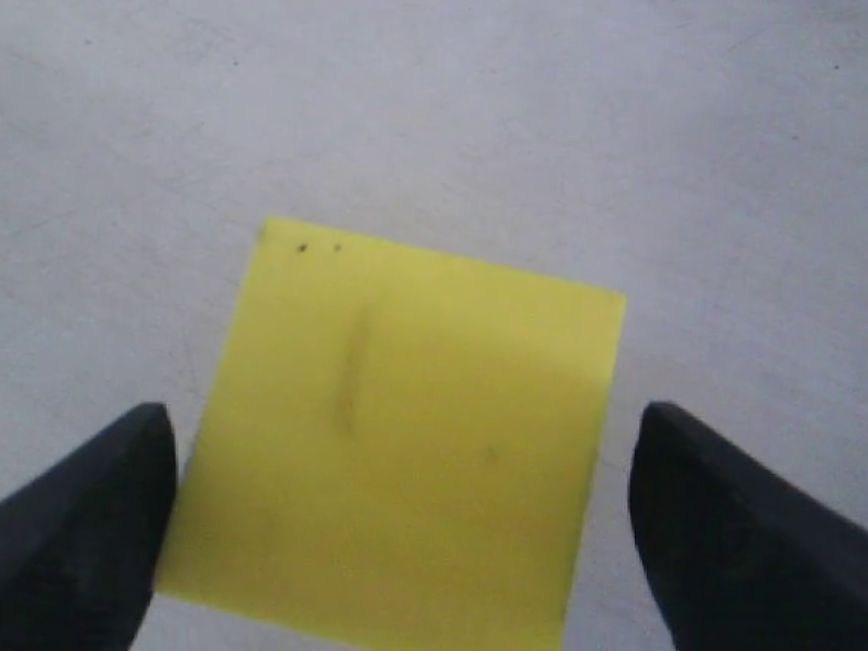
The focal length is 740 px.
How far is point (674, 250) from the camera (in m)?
0.174
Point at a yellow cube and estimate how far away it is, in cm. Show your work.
Position in the image: (385, 495)
Edges: (207, 406), (588, 490)
Apparent size = √((588 − 207)² + (490 − 406)²) = 390 px
Physical size ≈ 5.7 cm
Distance = focal length × physical size / apparent size = 740 × 5.7 / 390 = 10.8 cm
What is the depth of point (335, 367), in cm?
11.3
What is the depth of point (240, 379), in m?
0.113
